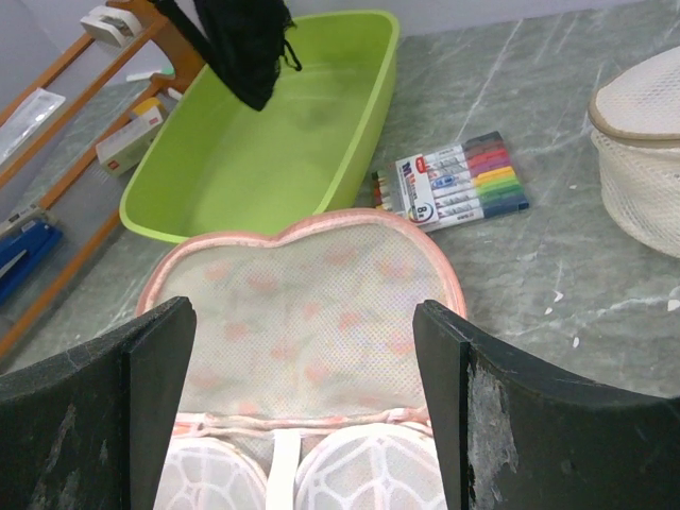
How far away does point (419, 75) sit from the point where this was shot (centimetres)? Approximately 59.1 cm
How far is point (445, 442) located from point (306, 30) (centimetres)? Approximately 61.0 cm
Please compare point (445, 442) and point (406, 202) and say which is nearer to the camera. Point (445, 442)
Report the depth value at point (302, 271). [centimetres] Approximately 41.1 cm
Pick the farther one: point (276, 34) or point (306, 30). Point (306, 30)
What distance is point (362, 77) from the camera at (centimetres)? Approximately 60.3 cm
